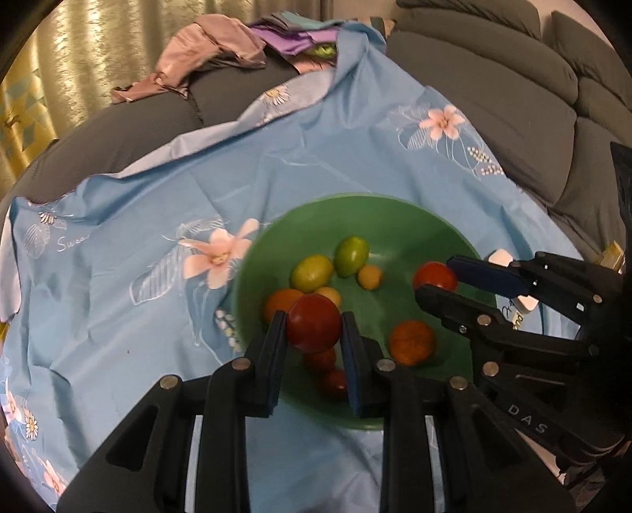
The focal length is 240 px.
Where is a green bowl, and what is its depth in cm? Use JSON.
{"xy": [405, 236], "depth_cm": 24.2}
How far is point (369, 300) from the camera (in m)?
0.243
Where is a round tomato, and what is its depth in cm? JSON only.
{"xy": [332, 385], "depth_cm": 17.0}
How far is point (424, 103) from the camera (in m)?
0.477
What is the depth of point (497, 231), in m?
0.313
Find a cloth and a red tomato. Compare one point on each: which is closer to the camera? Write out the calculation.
Cloth: pixel (113, 303), depth: about 20.8 cm
Red tomato: pixel (315, 321), depth: about 10.3 cm
Compare the depths: 10.3 < 20.8
Closer to the camera: red tomato
